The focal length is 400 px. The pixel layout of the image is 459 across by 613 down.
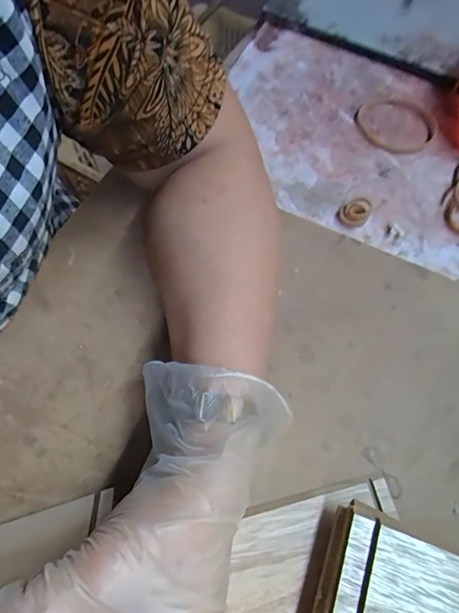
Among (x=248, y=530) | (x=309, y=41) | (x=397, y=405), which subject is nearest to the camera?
(x=248, y=530)

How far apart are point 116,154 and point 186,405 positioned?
14.9cm

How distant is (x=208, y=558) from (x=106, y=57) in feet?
0.749

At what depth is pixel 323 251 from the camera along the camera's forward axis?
0.300 m

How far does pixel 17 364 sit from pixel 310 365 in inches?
7.48

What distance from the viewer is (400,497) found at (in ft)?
0.772

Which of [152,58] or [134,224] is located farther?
[134,224]

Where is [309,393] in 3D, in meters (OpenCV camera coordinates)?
(0.051, 0.056, 0.259)

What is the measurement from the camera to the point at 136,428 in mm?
240

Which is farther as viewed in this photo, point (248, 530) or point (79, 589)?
point (248, 530)

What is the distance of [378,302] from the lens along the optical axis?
0.278 metres

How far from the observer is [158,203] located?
0.824 ft

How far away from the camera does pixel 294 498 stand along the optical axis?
0.230 meters

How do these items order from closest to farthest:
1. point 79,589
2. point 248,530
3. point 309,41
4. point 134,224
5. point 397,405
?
1. point 79,589
2. point 248,530
3. point 397,405
4. point 134,224
5. point 309,41

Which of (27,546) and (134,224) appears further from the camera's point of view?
(134,224)

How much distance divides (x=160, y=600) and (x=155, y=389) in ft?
0.314

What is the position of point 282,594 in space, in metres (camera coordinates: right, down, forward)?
(0.027, 0.150, 0.208)

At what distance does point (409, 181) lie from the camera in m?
0.328

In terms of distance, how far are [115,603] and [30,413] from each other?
0.441 ft

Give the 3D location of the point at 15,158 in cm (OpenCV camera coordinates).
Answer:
(-9.4, -6.5, 17.6)

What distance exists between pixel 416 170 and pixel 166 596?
0.337 metres

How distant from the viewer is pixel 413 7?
0.382 metres

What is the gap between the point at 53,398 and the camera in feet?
0.818
